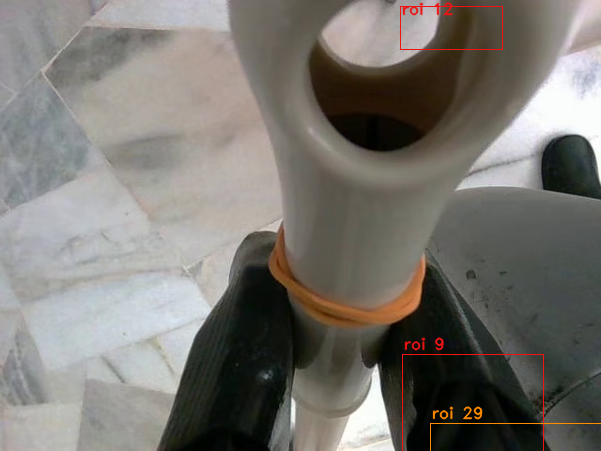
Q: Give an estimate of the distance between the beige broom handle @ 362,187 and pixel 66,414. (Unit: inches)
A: 38.1 in
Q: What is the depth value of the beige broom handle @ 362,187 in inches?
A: 2.2 in
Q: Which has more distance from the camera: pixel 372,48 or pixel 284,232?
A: Pixel 372,48
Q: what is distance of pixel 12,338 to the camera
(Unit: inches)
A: 30.5 in
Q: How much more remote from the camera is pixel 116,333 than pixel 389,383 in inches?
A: 26.2 in
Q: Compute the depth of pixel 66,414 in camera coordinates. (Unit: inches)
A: 30.7 in
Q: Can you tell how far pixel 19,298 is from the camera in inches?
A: 29.8 in
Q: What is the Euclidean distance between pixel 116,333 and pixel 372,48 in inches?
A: 27.0 in
